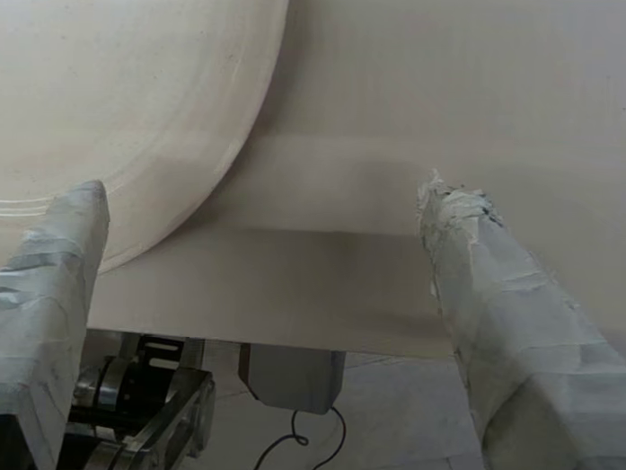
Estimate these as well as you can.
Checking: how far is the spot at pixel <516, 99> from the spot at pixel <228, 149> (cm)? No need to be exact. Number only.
8
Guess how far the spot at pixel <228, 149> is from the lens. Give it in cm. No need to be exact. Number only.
17
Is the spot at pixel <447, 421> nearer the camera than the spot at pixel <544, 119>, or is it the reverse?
spot at pixel <544, 119>
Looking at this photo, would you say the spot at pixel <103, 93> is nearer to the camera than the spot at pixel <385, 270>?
yes
